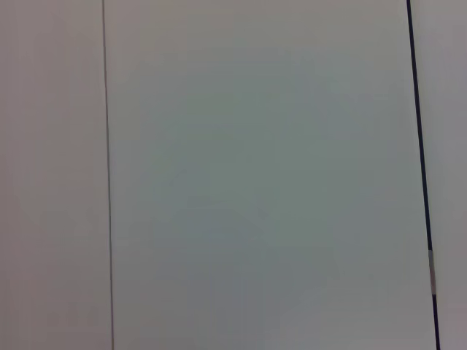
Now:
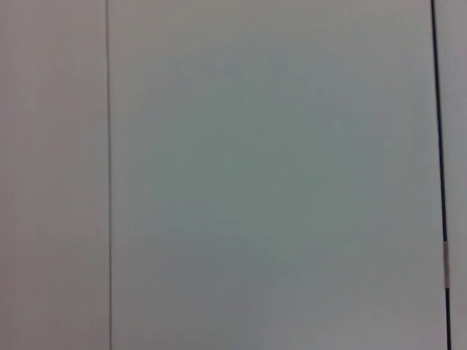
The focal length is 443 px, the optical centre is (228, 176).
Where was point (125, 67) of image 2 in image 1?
[122, 93]
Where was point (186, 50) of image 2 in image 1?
[181, 76]
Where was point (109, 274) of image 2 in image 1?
[111, 292]
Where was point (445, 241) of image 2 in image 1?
[430, 250]
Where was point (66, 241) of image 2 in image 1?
[67, 262]
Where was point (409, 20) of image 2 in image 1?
[389, 45]
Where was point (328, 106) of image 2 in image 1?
[317, 126]
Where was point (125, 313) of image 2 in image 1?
[127, 330]
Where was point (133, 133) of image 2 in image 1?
[132, 155]
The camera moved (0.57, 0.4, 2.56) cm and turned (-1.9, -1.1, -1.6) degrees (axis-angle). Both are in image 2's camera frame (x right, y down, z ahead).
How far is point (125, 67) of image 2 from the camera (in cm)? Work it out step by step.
Match in image 1: (122, 93)
Lens distortion: small
Without the rotation = (122, 93) rotated by (1.9, 1.1, 1.6) degrees = (133, 75)
Parallax in x = 133 − 125 = 8 px, too small to triangulate
Depth ≈ 57.1 cm
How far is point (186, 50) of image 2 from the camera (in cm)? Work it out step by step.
Match in image 1: (181, 76)
Lens distortion: small
Without the rotation = (181, 76) rotated by (1.9, 1.1, 1.6) degrees = (192, 59)
Parallax in y = 59 − 50 = 9 px, too small to triangulate
Depth ≈ 53.5 cm
